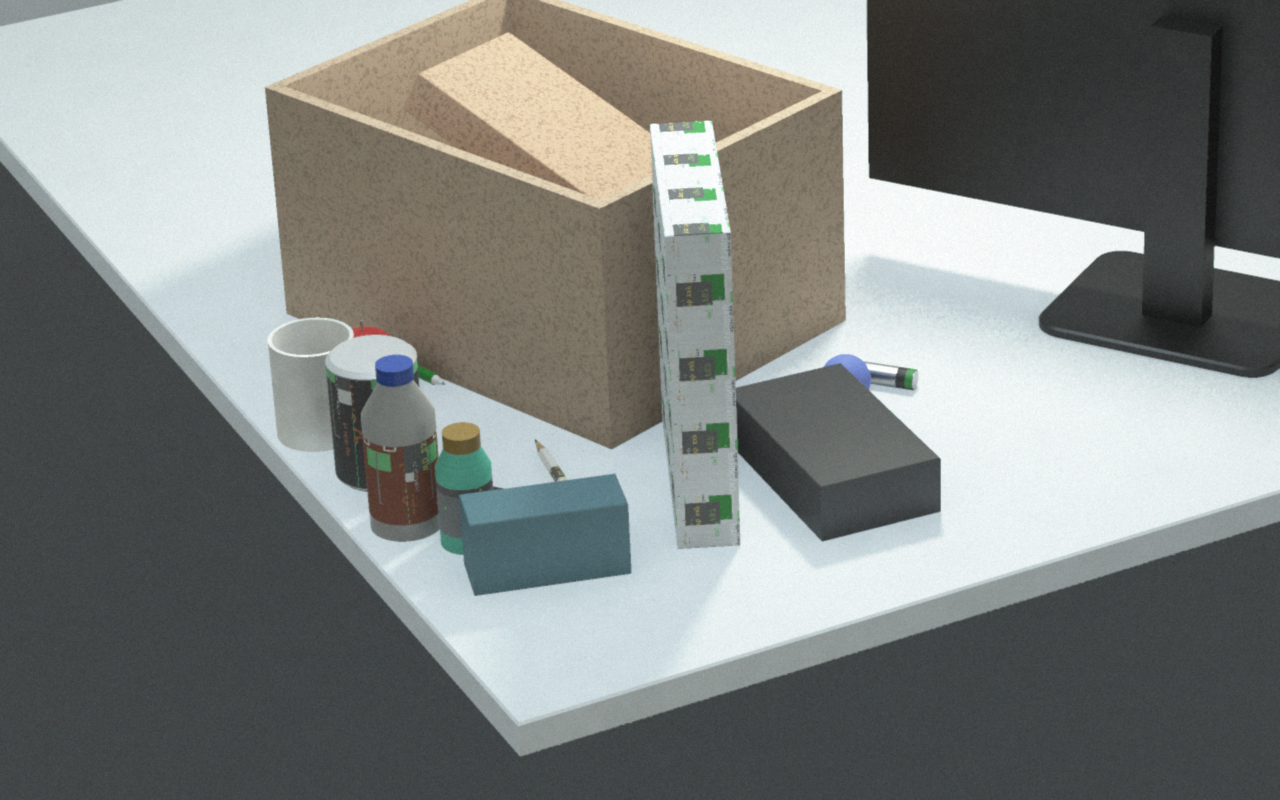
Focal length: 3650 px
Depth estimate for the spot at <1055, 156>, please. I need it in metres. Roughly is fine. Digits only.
3.2
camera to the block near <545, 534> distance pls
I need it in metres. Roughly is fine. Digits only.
2.8
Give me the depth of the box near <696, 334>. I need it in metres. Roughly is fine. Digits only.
2.8
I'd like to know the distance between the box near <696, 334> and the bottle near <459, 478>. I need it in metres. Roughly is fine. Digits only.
0.2
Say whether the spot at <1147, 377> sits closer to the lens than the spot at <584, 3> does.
Yes
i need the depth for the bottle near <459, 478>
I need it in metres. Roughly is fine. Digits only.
2.8
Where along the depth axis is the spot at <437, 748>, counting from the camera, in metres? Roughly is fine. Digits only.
3.9
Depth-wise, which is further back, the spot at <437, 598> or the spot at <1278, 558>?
spot at <1278, 558>
